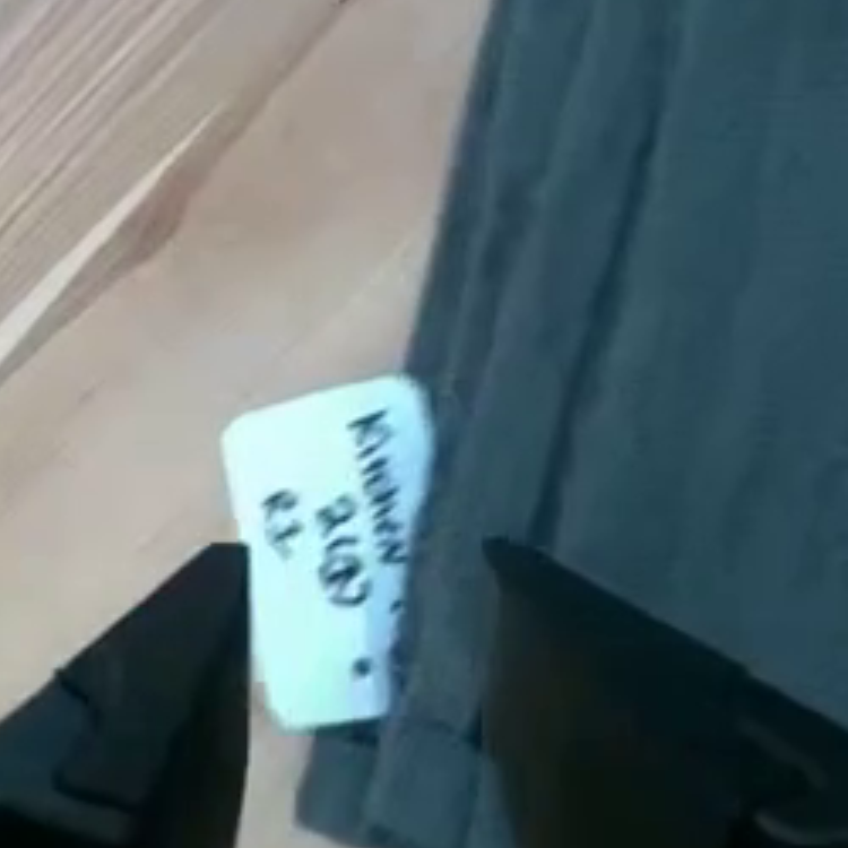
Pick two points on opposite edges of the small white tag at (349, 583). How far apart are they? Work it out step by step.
Actual size ≈ 5.2 cm
Endpoints: (319, 393), (371, 721)
Apparent size = √((371 - 319)² + (721 - 393)²) = 332 px
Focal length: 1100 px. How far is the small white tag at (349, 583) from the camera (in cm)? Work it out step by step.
Depth = focal length · actual size / apparent size = 1100 · 5.2 / 332 = 17.2 cm
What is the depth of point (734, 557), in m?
0.15
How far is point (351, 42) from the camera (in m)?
0.19
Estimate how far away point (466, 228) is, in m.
0.17
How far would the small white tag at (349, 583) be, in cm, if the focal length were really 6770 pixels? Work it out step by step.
Depth = focal length · actual size / apparent size = 6770 · 5.2 / 332 = 106.0 cm
